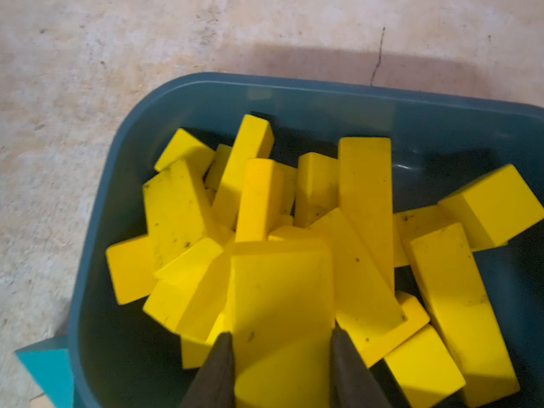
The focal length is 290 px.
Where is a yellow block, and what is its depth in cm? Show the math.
Position in the image: (422, 364)
Opposite edges: (399, 384), (449, 354)
Size in pixels = √((449 − 399)² + (384 − 354)²) = 58 px
Real size ≈ 3.0 cm
Depth = focal length × real size ÷ size in pixels = 290 × 3.0 ÷ 58 = 15.0 cm
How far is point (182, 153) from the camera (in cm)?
17.5
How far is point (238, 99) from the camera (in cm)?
15.6
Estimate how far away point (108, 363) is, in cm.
14.8
